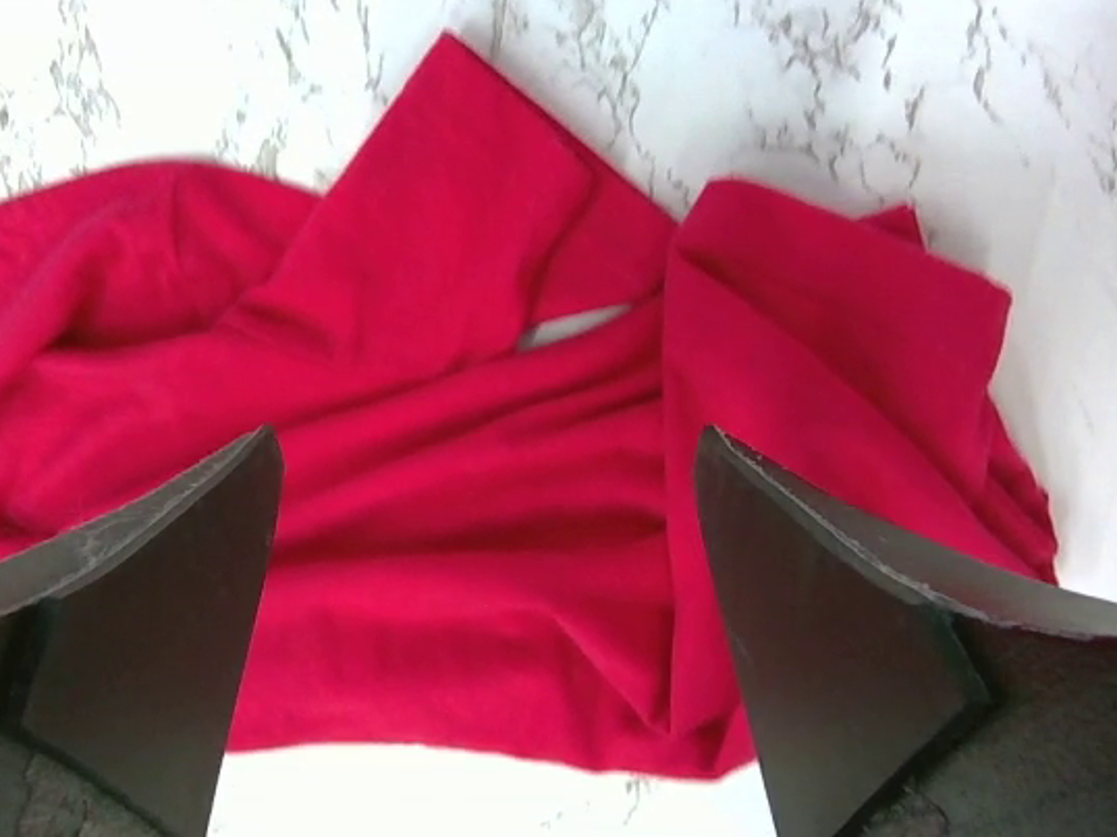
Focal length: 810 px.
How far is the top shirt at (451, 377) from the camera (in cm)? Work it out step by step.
Real size ≈ 21.8 cm
Opposite edges: (428, 742), (473, 54)
Apparent size = √((473 - 428)² + (742 - 54)²) = 689 px
Depth = focal length × real size / apparent size = 810 × 21.8 / 689 = 25.6 cm
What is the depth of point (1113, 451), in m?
0.211
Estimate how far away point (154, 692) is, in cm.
9.5
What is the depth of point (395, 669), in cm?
26.3
